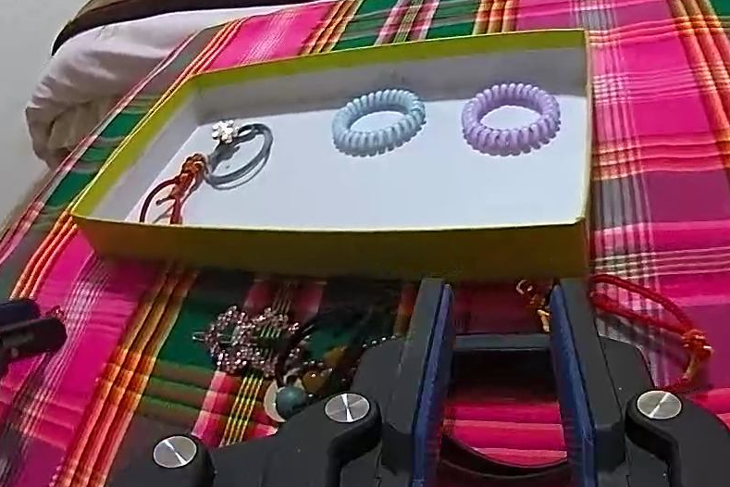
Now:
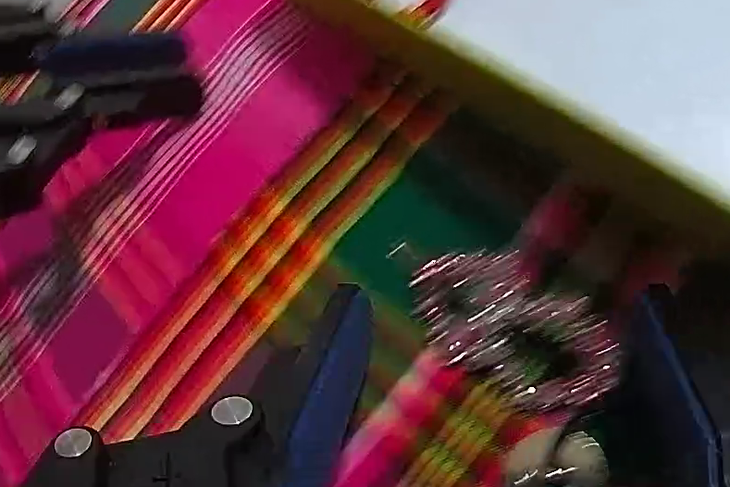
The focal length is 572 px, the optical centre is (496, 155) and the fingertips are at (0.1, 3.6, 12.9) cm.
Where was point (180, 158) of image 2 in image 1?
[63, 359]
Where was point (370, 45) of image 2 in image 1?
[149, 258]
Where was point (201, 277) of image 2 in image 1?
[94, 401]
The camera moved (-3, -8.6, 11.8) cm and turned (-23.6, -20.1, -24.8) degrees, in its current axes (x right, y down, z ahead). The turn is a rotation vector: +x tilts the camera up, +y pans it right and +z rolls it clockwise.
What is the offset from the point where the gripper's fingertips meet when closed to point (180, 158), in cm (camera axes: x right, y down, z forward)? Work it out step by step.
Same point in image 1: (63, 359)
Lens distortion: large, but it mostly cancels out here
Without the rotation = (63, 359) rotated by (23.6, 20.1, 24.8) degrees = (328, -19)
Disparity in y = -19 - 158 = -177 px
Pixels from centre = -19 - 155 = -174 px
Depth = (focal length * move down - pixels from centre * move ahead) / disparity = (572 * (-8.6) - (-174) * 11.8) / (-177) = (-4919.2 - (-2053.2)) / (-177) = -2866 / (-177) = 16.2 cm
Right of the camera ~ -10.1 cm
Down from the camera ~ 0.1 cm
Offset = (right, down, depth) - fingertips = (-10.1, 0.1, 16.2) - (0.1, 3.6, 12.9) = (-10.2, -3.5, 3.3) cm
Between the fingers? no
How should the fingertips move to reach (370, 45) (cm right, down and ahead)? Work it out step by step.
Same point in image 1: (149, 258)
Lens distortion: large, but it mostly cancels out here
Without the rotation = (149, 258) rotated by (23.6, 20.1, 24.8) degrees = (408, -78)
Disparity in y = -78 - 45 = -123 px
Pixels from centre = -78 - 155 = -233 px
Depth = (focal length * move down - pixels from centre * move ahead) / disparity = (572 * (-8.6) - (-233) * 11.8) / (-123) = (-4919.2 - (-2749.4)) / (-123) = -2169.8 / (-123) = 17.6 cm
Right of the camera ~ -4.0 cm
Down from the camera ~ -3.5 cm
Offset = (right, down, depth) - fingertips = (-4.0, -3.5, 17.6) - (0.1, 3.6, 12.9) = (-4.1, -7.1, 4.7) cm
Between the fingers? no
